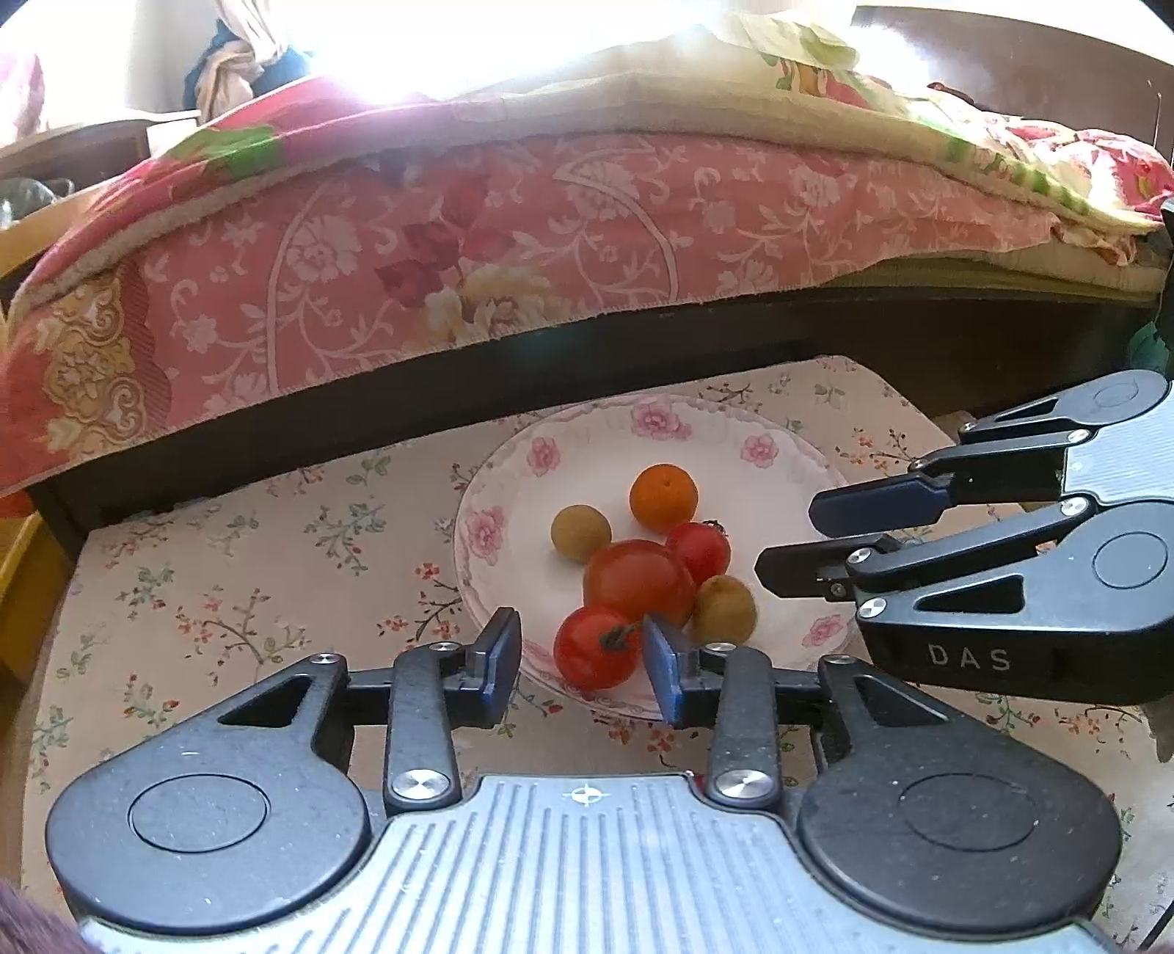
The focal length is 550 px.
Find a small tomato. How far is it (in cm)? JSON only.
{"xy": [595, 645], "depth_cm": 17.3}
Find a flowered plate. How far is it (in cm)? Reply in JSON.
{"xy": [483, 530], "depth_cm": 23.9}
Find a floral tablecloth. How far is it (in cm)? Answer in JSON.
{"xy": [243, 556], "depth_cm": 25.8}
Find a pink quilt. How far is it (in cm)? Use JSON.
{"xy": [440, 243], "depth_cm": 27.7}
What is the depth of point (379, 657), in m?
0.22
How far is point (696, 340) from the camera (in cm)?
35.3
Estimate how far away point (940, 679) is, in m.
0.10
